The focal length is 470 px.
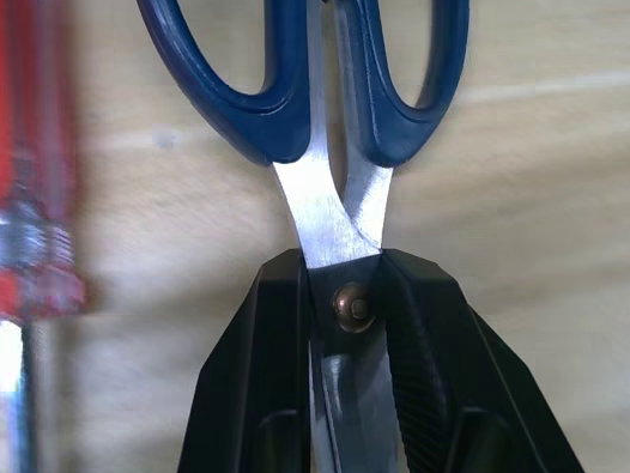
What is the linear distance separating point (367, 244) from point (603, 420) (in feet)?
0.249

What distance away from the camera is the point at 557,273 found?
120mm

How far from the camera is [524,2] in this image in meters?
0.130

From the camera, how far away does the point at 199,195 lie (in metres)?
0.109

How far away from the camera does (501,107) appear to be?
12.5 cm

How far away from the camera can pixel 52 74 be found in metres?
0.103

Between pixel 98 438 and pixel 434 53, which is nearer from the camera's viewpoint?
pixel 98 438

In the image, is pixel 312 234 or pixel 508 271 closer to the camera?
pixel 312 234

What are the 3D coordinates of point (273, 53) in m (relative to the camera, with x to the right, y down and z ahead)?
(-0.009, -0.038, 0.096)

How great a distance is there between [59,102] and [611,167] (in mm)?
140

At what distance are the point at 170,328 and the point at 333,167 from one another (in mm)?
50

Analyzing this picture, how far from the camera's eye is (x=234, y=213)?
10.9 cm

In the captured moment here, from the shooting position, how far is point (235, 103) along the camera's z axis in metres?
0.087

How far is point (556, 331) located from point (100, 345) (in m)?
0.107

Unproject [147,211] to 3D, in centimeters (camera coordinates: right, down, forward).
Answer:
(-3.8, -0.6, 10.7)

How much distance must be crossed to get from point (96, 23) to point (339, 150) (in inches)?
2.63

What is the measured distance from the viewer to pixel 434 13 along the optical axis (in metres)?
0.124

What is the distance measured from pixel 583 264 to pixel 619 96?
0.050 m

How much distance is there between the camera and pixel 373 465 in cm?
9.3

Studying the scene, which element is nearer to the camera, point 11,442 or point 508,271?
point 11,442

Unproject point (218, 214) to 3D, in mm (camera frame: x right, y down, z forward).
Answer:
(-22, -5, 109)
